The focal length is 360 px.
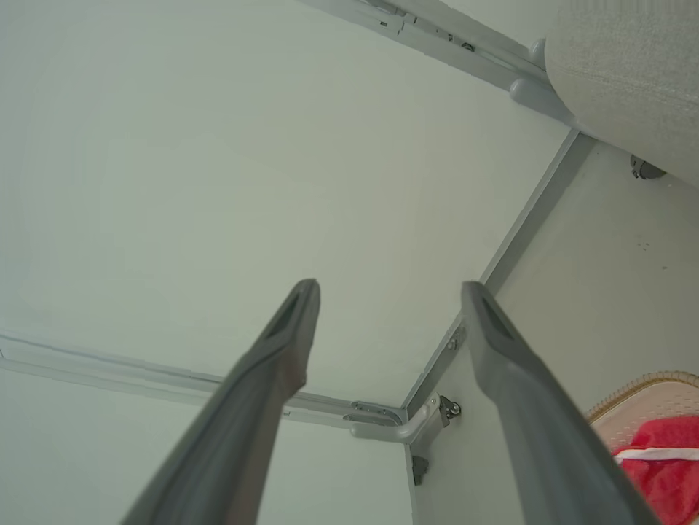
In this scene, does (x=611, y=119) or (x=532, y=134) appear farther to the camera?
(x=532, y=134)

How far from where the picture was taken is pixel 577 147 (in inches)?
29.75

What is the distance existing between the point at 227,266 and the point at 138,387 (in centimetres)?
46.2

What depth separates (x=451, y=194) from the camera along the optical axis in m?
0.804

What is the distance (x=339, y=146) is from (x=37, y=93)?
0.583m

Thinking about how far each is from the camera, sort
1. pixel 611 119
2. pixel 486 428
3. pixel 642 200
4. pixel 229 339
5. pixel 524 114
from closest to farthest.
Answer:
pixel 611 119 < pixel 642 200 < pixel 524 114 < pixel 486 428 < pixel 229 339

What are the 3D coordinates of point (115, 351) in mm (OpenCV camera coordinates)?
(-696, 264, 1085)

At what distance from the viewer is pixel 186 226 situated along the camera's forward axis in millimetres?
861

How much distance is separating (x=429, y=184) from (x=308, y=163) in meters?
0.268

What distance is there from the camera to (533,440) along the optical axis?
0.060 m

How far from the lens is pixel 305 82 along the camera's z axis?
703 millimetres

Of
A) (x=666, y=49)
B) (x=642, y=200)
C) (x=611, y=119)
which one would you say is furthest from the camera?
(x=642, y=200)

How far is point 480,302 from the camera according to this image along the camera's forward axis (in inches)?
3.74

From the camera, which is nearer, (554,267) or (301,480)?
(554,267)

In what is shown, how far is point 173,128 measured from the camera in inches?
29.51

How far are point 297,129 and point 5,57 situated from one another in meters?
0.543

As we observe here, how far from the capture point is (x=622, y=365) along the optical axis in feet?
1.793

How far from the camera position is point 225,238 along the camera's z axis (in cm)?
87.7

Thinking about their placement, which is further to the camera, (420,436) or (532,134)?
(420,436)

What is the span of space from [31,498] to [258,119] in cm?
93.0

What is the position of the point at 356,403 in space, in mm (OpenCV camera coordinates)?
(24, 486, 1198)

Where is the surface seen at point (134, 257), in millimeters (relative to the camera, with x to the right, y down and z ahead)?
(-524, -13, 908)

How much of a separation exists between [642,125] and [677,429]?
0.359 meters
